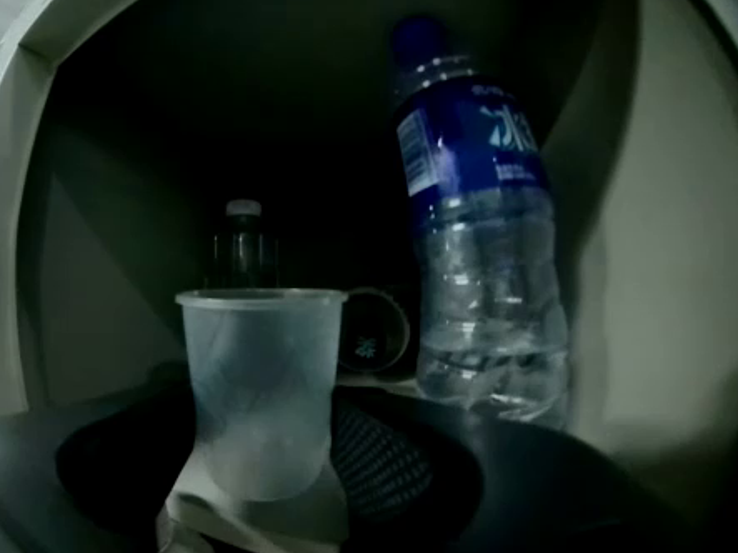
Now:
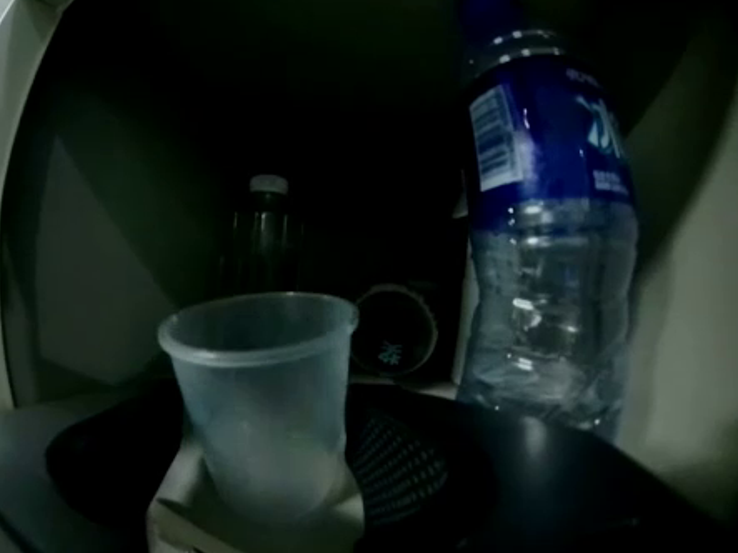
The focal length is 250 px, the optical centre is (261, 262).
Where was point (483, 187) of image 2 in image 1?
[411, 192]
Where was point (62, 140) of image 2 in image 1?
[59, 178]
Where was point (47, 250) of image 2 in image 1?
[50, 277]
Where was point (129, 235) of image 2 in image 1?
[121, 261]
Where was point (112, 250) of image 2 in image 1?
[107, 276]
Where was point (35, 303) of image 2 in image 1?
[41, 326]
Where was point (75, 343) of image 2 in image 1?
[78, 363]
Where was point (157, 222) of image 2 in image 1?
[145, 248]
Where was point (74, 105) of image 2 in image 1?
[67, 147]
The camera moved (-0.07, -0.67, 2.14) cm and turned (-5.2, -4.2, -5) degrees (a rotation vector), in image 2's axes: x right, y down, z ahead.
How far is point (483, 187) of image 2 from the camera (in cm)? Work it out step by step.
Match in image 1: (411, 192)
Lens distortion: too large to triangulate
Depth ~ 6.5 cm
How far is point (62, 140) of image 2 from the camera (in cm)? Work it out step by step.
Match in image 1: (59, 178)
Lens distortion: too large to triangulate
Depth ~ 11.1 cm
